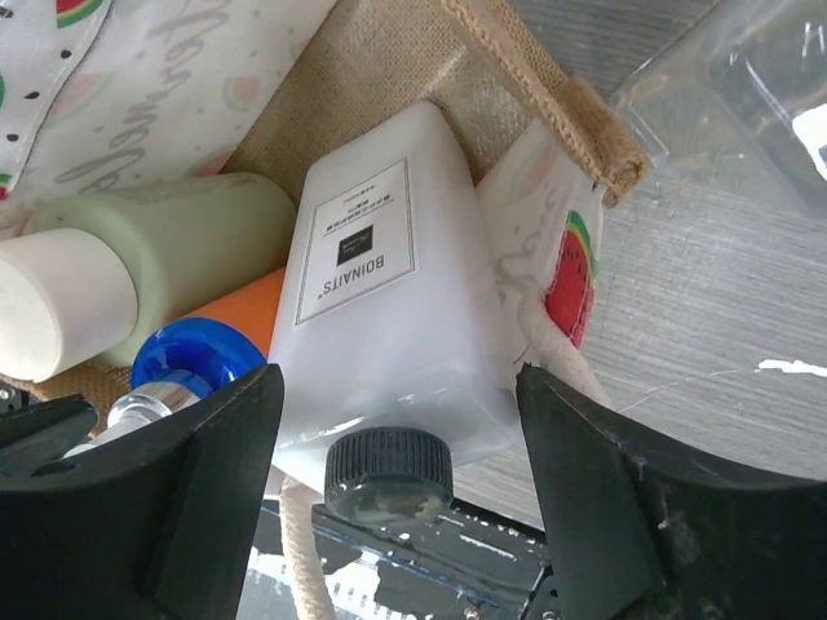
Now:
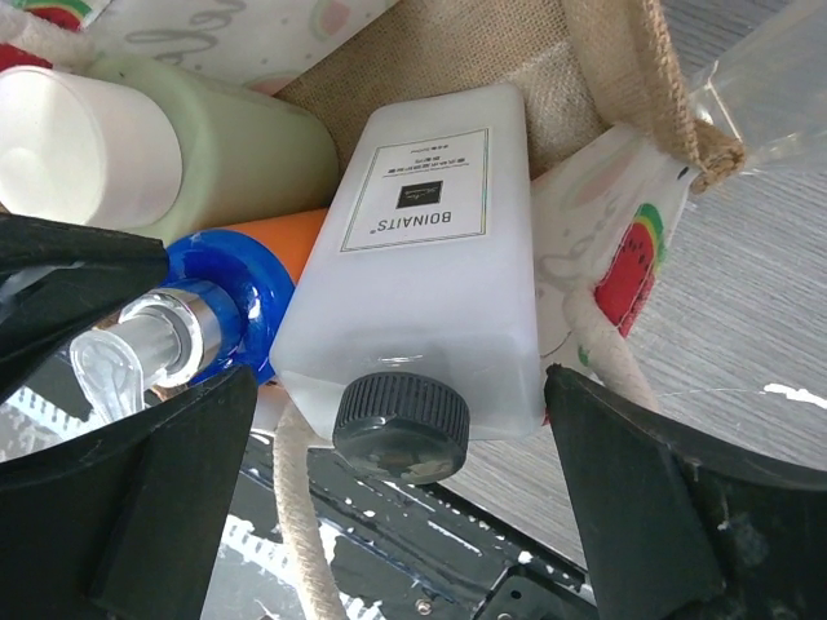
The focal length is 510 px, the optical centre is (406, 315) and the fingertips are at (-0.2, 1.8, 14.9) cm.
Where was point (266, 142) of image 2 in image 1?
[212, 229]
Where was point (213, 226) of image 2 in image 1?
[179, 316]
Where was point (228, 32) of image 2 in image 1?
[151, 140]
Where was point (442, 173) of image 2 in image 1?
[372, 217]
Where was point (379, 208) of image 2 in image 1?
[322, 270]
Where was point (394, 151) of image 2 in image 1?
[330, 206]
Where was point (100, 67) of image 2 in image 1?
[37, 219]
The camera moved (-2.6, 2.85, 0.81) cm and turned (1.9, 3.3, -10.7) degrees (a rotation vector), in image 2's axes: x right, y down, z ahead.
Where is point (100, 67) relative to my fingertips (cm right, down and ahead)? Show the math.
Same point in image 1: (37, 219)
Lens distortion: small
Without the rotation = (37, 219) rotated by (-1.9, -3.3, 10.7) degrees = (18, 161)
Parallax in y = 161 - 67 = 94 px
Pixels from centre = 161 - 315 = -154 px
Depth = (focal length * move down - pixels from centre * move ahead) / parallax = (510 * 2.85 - (-154) * 0.81) / 94 = (1453.5 - (-124.74)) / 94 = 1578.24 / 94 = 16.8 cm
Right of the camera ~ -10.3 cm
Down from the camera ~ -8.3 cm
From the fingertips = (right, down, depth) - fingertips = (-10.3, -8.3, 16.8) - (-0.2, 1.8, 14.9) = (-10.1, -10.1, 1.9) cm
Between the fingers? no
